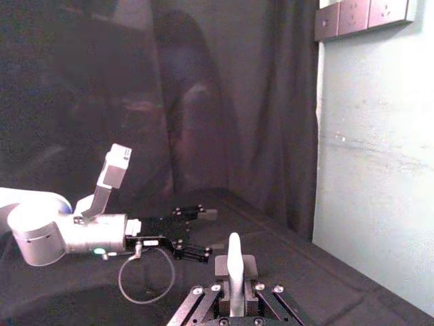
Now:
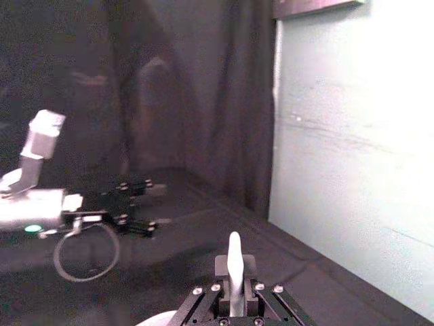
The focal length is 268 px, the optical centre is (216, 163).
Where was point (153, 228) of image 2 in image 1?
[208, 254]
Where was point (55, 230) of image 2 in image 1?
[117, 252]
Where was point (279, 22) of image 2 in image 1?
[321, 44]
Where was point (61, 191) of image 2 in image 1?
[123, 216]
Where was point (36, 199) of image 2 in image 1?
[103, 223]
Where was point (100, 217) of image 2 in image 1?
[158, 242]
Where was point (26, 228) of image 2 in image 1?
[94, 250]
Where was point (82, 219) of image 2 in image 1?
[142, 243]
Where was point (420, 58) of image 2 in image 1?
out of view
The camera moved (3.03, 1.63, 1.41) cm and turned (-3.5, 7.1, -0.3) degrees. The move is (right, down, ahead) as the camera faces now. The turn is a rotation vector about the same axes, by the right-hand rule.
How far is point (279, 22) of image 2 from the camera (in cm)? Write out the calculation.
Match in image 1: (321, 44)
Lens distortion: small
With the camera's turn undone = (321, 44) rotated by (3.5, -7.1, 0.3) degrees = (287, 30)
Parallax in x = 287 - 279 = 8 px, too small to triangulate
Depth ≈ 83.1 cm
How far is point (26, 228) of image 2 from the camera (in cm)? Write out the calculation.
Match in image 1: (94, 250)
Lens distortion: small
With the camera's turn undone = (94, 250) rotated by (3.5, -7.1, 0.3) degrees = (54, 237)
Parallax in x = 54 - 26 = 28 px
Pixels from centre = 54 - 216 = -162 px
Depth = (focal length · move right - pixels from centre · move ahead) / parallax = (268 · 3.03 - (-162) · 1.41) / 28 = (812.04 - (-228.42)) / 28 = 1040.46 / 28 = 37.2 cm
